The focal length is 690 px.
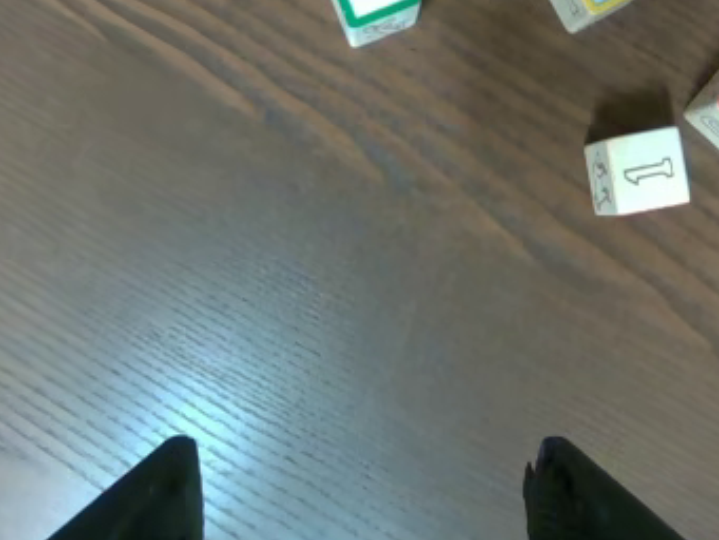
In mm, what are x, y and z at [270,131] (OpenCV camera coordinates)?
(-38, -60, 294)

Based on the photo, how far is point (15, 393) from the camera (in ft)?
1.001

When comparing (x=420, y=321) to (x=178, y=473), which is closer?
(x=178, y=473)

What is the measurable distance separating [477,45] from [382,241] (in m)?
0.094

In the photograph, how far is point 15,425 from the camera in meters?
0.306

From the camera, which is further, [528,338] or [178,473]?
[528,338]

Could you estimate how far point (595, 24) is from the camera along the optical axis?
28.9 cm

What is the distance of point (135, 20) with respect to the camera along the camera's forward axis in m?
0.291

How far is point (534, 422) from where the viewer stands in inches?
11.94

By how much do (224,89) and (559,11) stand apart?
147 millimetres

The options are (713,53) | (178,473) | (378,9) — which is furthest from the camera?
(713,53)

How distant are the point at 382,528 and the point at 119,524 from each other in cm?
25.7

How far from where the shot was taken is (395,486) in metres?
0.306

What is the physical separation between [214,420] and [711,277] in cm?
22.6

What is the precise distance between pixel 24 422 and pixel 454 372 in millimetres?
192

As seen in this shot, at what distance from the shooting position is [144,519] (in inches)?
2.87

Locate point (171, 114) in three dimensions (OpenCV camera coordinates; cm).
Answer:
(-8.2, -6.7, 29.4)

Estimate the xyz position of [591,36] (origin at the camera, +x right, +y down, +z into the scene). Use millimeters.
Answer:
(100, -100, 289)

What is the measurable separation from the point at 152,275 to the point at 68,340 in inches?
1.88

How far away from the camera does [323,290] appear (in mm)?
300

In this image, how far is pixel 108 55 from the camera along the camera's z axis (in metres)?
0.292

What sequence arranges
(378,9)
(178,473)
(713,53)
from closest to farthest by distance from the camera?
(178,473) < (378,9) < (713,53)

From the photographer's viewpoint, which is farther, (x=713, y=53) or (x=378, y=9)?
(x=713, y=53)
